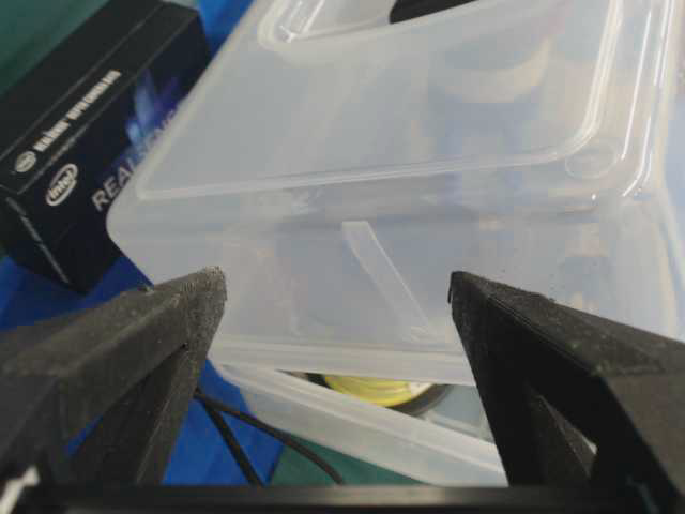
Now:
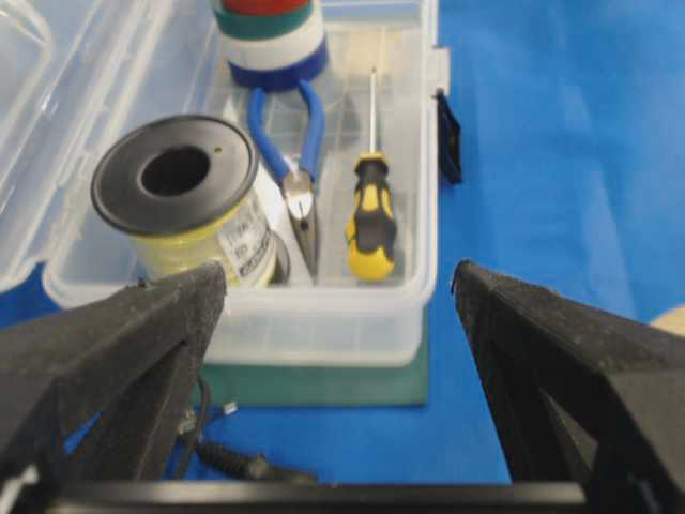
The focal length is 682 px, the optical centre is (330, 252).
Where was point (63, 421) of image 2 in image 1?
on the gripper
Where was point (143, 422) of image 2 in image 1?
on the gripper
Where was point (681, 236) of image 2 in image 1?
out of view
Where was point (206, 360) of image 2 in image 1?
[347, 459]
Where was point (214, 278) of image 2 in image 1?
on the gripper
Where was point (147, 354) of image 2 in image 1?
on the gripper
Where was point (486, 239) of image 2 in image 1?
out of view
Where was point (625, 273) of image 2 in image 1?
out of view
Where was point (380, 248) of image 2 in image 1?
hidden
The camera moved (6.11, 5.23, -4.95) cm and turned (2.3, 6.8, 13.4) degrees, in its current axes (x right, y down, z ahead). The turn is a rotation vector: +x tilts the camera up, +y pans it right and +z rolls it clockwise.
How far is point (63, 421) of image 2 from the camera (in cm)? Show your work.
Same point in image 1: it moves with the camera, so can't triangulate
Depth ≈ 9.1 cm
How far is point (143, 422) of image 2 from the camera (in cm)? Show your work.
Same point in image 1: it moves with the camera, so can't triangulate
Depth ≈ 13.0 cm
